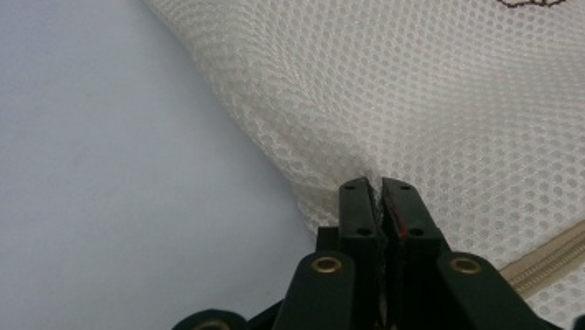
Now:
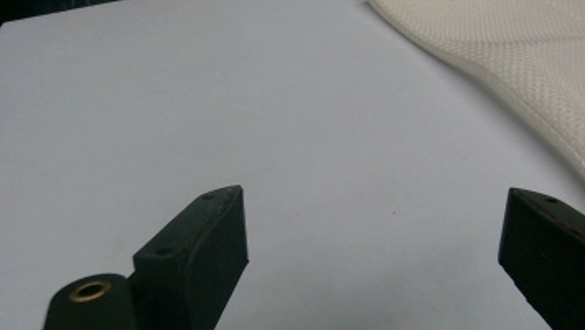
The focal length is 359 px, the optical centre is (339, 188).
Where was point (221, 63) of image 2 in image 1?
out of view
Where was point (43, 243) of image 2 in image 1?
out of view
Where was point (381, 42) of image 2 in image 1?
out of view
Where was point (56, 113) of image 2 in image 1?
out of view
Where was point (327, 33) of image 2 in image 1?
out of view
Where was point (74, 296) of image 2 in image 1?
on the gripper
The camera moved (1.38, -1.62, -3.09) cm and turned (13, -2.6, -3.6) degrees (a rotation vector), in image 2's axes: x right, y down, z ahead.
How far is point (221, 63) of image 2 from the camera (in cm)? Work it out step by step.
In image 1: out of view, so can't triangulate
Estimated depth ≈ 27.0 cm
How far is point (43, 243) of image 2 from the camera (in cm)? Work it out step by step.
In image 1: out of view, so can't triangulate
Estimated depth ≈ 17.4 cm
